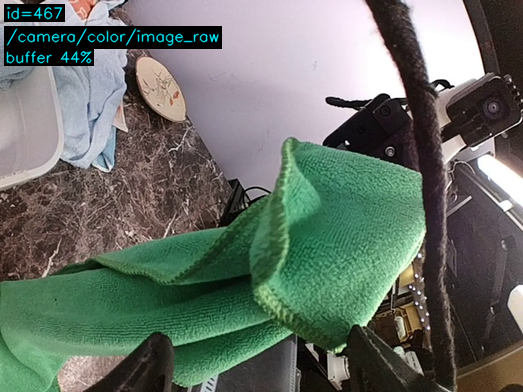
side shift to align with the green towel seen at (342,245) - Right 2.8 centimeters.
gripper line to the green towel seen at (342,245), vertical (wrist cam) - Up 3.4 centimeters.
